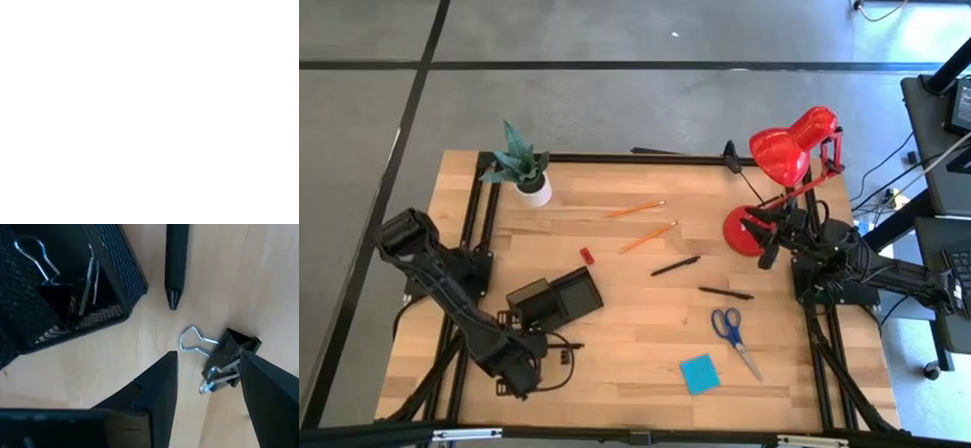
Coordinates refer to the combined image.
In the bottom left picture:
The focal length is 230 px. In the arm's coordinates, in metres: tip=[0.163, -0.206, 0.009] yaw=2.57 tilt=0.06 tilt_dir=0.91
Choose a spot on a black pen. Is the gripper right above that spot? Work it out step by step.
Black pen: pixel (178, 242)
Spot straight below the gripper: (200, 339)
Gap right in the picture ≈ -0.011 m
Gap up in the picture ≈ 0.052 m
Picture right, in the arm's axes = (cos(yaw), sin(yaw)) = (cos(2.57), sin(2.57)) = (-0.841, 0.541)
Picture up, in the arm's axes = (-sin(yaw), cos(yaw)) = (-0.541, -0.841)
Move = gap right × picture right + gap up × picture up = -0.011 × (-0.841, 0.541) + 0.052 × (-0.541, -0.841) = (-0.019, -0.050) m
New position = tip + move = (0.163, -0.206) + (-0.019, -0.050) = (0.144, -0.256) m
Length of the move = √((-0.019)² + (-0.050)²) = 0.053 m
Lined up (within 0.02 m)? 0.053 ≥ 0.02, so no
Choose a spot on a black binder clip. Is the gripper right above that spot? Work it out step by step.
Black binder clip: pixel (226, 361)
Spot straight below the gripper: (200, 339)
Gap right in the picture ≈ 0.013 m
Gap up in the picture ≈ -0.008 m
Picture right, in the arm's axes = (cos(yaw), sin(yaw)) = (cos(2.57), sin(2.57)) = (-0.841, 0.541)
Picture up, in the arm's axes = (-sin(yaw), cos(yaw)) = (-0.541, -0.841)
Move = gap right × picture right + gap up × picture up = 0.013 × (-0.841, 0.541) + (-0.008) × (-0.541, -0.841) = (-0.007, 0.014) m
New position = tip + move = (0.163, -0.206) + (-0.007, 0.014) = (0.156, -0.192) m
Length of the move = √((-0.007)² + 0.014²) = 0.016 m
Lined up (within 0.02 m)? 0.016 < 0.02, so yes
